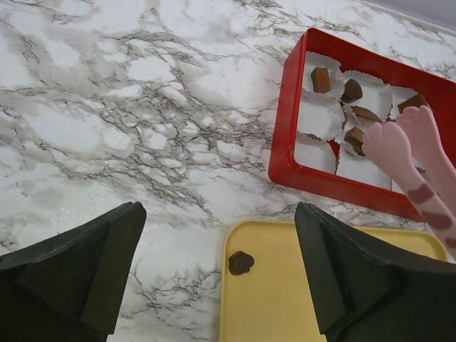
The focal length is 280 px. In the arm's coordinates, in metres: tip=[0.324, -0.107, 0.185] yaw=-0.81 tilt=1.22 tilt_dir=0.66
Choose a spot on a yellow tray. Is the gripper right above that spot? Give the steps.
Yellow tray: at (266, 306)
Going straight down, the gripper lands at: (183, 241)
Gap right in the image ≈ 0.094 m
Gap up in the image ≈ -0.068 m
Image right, in the arm's axes = (cos(yaw), sin(yaw)) = (cos(-0.81), sin(-0.81)) = (0.689, -0.724)
Image up, in the arm's axes = (-sin(yaw), cos(yaw)) = (0.724, 0.689)
Move = gap right × image right + gap up × image up = 0.094 × (0.689, -0.724) + (-0.068) × (0.724, 0.689) = (0.016, -0.115) m
Target = tip + move = (0.324, -0.107) + (0.016, -0.115) = (0.340, -0.222) m
Length of the move = √(0.016² + (-0.115)²) = 0.116 m
Lined up (within 0.02 m)? 0.116 ≥ 0.02, so no
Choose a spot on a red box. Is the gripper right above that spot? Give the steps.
Red box: at (437, 89)
Going straight down, the gripper lands at: (183, 241)
Gap right in the image ≈ 0.359 m
Gap up in the image ≈ 0.225 m
Image right, in the arm's axes = (cos(yaw), sin(yaw)) = (cos(-0.81), sin(-0.81)) = (0.689, -0.724)
Image up, in the arm's axes = (-sin(yaw), cos(yaw)) = (0.724, 0.689)
Move = gap right × image right + gap up × image up = 0.359 × (0.689, -0.724) + 0.225 × (0.724, 0.689) = (0.410, -0.105) m
Target = tip + move = (0.324, -0.107) + (0.410, -0.105) = (0.734, -0.212) m
Length of the move = √(0.410² + (-0.105)²) = 0.423 m
Lined up (within 0.02 m)? 0.423 ≥ 0.02, so no
